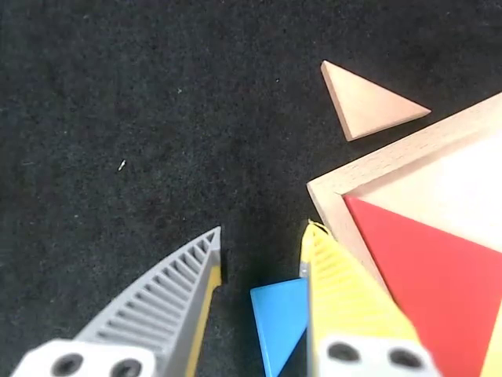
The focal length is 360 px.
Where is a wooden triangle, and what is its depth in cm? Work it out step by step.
Location: (365, 101)
Endpoints: (350, 141), (377, 85)
Apparent span = √((377 - 350)² + (141 - 85)²) = 62 px
Physical span ≈ 2.6 cm
Depth = focal length · physical span / apparent span = 360 · 2.6 / 62 = 15.1 cm
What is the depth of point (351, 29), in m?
0.16
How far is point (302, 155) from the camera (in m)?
0.15
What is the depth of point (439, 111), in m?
0.15
